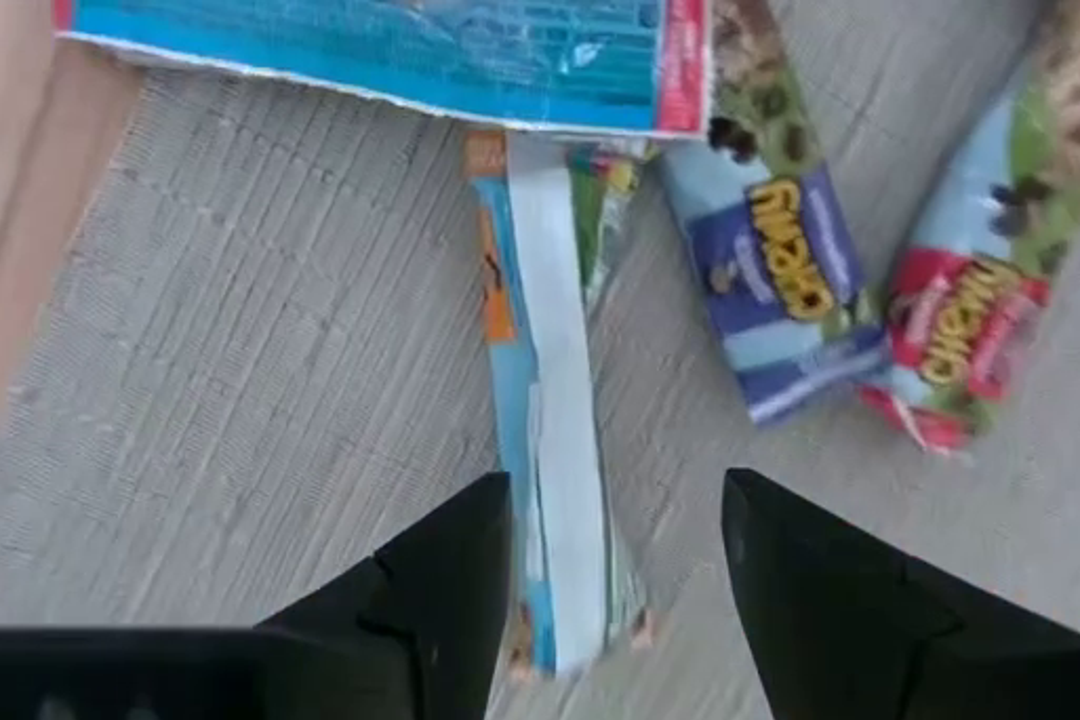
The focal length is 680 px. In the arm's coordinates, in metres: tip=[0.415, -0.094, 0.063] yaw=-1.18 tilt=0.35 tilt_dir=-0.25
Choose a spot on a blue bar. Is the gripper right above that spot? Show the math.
Blue bar: pixel (558, 422)
Spot straight below the gripper: (561, 454)
Gap right in the picture ~ 0.000 m
Gap up in the picture ~ 0.008 m
Picture right, in the arm's axes = (cos(yaw), sin(yaw)) = (cos(-1.18), sin(-1.18)) = (0.381, -0.925)
Picture up, in the arm's axes = (-sin(yaw), cos(yaw)) = (0.925, 0.381)
Move = gap right * picture right + gap up * picture up = 0.000 * (0.381, -0.925) + 0.008 * (0.925, 0.381) = (0.007, 0.003) m
New position = tip + move = (0.415, -0.094) + (0.007, 0.003) = (0.422, -0.091) m
Length of the move = sqrt(0.007**2 + 0.003**2) = 0.008 m
Lined up (within 0.02 m)? 0.008 < 0.02, so yes
